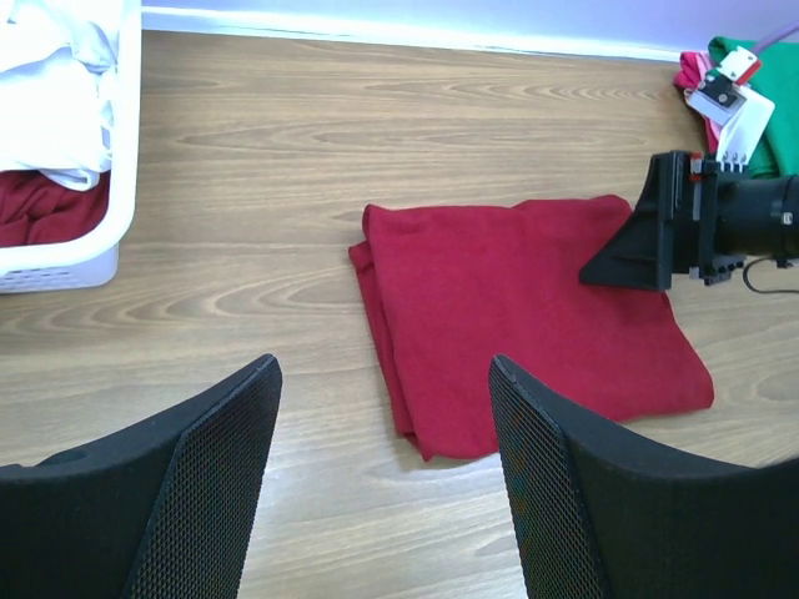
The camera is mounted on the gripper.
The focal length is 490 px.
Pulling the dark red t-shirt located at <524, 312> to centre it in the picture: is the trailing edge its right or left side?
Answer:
right
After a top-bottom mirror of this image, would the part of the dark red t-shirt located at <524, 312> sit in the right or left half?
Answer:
right
